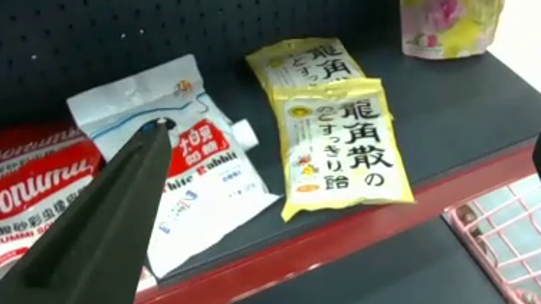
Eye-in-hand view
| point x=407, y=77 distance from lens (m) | 0.62 |
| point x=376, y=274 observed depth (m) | 0.85 |
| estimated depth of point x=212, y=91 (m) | 0.62 |
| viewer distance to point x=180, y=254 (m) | 0.44 |
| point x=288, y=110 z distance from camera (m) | 0.55 |
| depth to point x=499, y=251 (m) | 0.98 |
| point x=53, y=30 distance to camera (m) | 0.55 |
